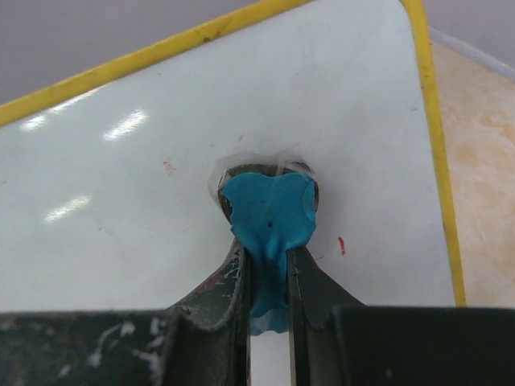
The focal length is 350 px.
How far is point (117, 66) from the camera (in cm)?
11.4
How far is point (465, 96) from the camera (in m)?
0.395
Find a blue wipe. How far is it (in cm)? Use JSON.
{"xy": [272, 219], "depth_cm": 11.9}
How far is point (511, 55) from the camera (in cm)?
38.9
